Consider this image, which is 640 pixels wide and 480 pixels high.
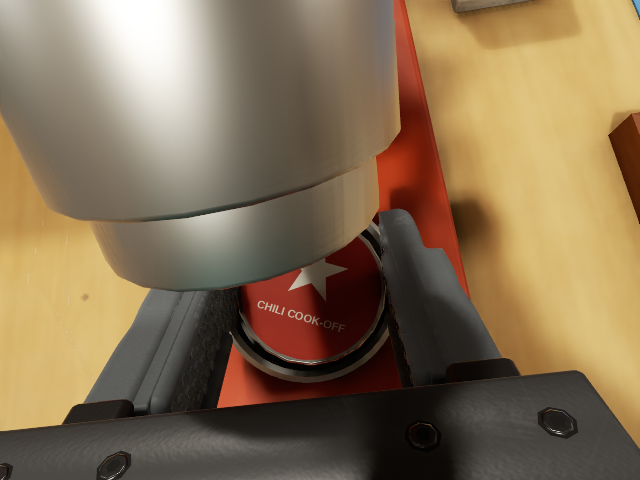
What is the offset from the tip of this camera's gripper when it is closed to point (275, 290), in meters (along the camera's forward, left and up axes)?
(0.005, 0.011, -0.013)

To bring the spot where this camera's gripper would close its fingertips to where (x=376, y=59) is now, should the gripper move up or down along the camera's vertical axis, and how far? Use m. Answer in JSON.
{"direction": "up", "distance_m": 0.026}

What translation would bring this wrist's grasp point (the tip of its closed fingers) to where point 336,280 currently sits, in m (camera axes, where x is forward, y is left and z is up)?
(0.004, -0.011, -0.009)

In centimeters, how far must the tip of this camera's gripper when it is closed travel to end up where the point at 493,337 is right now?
9.4

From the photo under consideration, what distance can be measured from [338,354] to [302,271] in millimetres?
33

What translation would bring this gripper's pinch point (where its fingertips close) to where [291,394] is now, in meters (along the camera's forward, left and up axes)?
(0.016, 0.006, -0.056)

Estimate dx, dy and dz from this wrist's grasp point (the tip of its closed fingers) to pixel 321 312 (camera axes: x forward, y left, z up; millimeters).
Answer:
(1, -6, -21)

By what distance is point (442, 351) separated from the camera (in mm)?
83

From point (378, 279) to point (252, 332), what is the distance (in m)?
0.050

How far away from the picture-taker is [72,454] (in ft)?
0.206

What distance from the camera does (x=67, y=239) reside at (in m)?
0.217

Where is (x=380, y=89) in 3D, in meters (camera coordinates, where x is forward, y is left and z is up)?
(0.051, -0.007, 0.018)

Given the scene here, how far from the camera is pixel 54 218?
221 mm

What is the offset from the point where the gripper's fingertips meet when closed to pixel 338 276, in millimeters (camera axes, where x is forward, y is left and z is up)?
(4, -12, -8)

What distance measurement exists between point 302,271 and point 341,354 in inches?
1.30

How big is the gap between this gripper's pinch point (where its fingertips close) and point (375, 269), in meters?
0.026

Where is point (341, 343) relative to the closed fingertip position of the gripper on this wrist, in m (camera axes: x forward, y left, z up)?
(-0.003, -0.013, -0.031)

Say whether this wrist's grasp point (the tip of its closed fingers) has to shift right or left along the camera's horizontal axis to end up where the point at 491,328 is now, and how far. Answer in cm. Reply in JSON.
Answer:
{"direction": "right", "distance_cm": 8.0}

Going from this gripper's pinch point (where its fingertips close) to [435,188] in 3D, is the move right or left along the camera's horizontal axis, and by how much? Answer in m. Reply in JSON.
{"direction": "right", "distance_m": 0.056}

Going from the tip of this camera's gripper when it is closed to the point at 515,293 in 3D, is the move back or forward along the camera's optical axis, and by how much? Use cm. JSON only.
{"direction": "forward", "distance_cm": 3.6}
